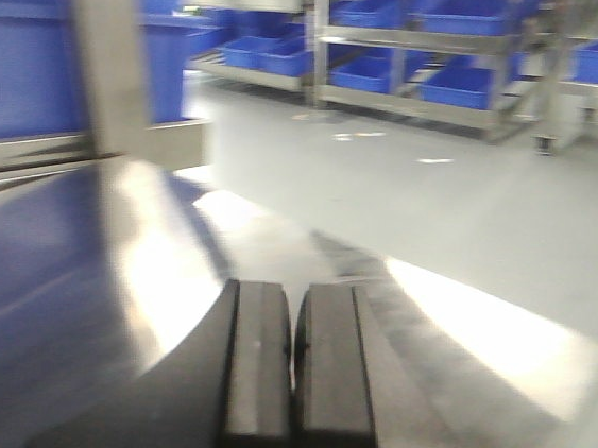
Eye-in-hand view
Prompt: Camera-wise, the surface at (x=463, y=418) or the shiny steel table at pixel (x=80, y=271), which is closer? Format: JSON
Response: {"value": "surface at (x=463, y=418)"}

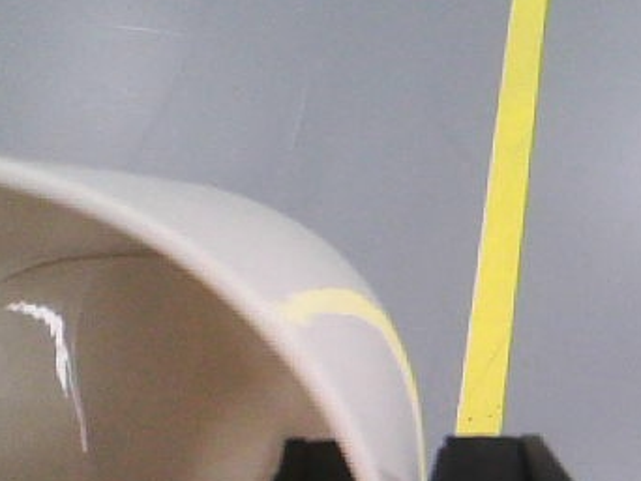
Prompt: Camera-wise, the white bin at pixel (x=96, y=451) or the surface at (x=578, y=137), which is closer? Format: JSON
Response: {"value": "white bin at pixel (x=96, y=451)"}

